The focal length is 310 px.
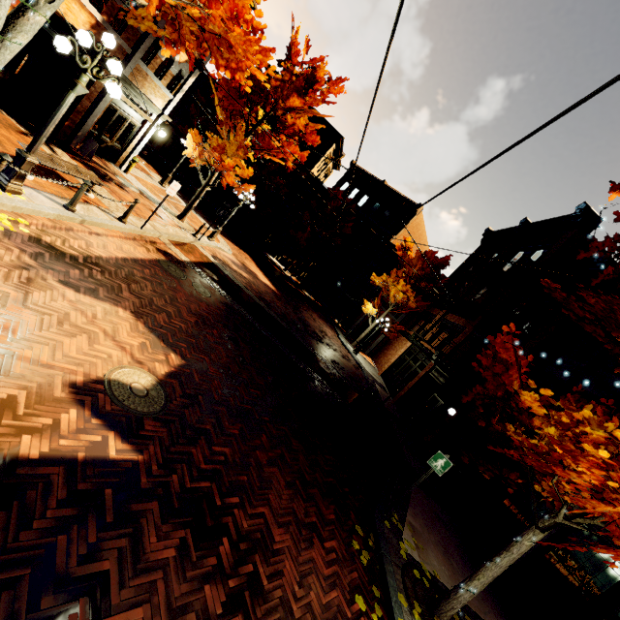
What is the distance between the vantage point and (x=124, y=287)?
701 cm

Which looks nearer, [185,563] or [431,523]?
[185,563]

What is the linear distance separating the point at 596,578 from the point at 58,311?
12.5 meters

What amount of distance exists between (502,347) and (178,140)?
3966cm

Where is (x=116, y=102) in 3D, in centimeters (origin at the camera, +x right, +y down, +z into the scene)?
(-791, -851, 1270)

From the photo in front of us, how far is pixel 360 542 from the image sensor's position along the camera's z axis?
19.7 feet

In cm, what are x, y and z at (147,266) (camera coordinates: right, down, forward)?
(-460, -122, 880)

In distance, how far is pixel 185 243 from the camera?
13.6 meters

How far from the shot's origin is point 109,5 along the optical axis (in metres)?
9.94

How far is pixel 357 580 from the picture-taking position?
5.14 meters

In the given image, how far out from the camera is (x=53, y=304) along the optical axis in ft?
16.4

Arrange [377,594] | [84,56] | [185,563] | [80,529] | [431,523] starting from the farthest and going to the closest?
[431,523]
[84,56]
[377,594]
[185,563]
[80,529]

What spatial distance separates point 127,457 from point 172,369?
2212mm

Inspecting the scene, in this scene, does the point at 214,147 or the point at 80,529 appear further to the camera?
the point at 214,147

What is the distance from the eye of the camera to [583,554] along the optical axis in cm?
763

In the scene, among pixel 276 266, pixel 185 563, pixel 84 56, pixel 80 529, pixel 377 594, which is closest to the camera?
pixel 80 529

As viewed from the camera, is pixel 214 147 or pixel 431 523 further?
pixel 214 147

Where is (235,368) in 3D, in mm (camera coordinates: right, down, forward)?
(-1882, 1488, 7871)

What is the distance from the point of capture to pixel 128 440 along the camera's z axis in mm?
4074

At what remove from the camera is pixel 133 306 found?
6.65m

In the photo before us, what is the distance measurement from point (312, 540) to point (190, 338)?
189 inches

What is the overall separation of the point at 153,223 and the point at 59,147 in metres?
3.81

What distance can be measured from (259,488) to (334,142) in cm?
3661
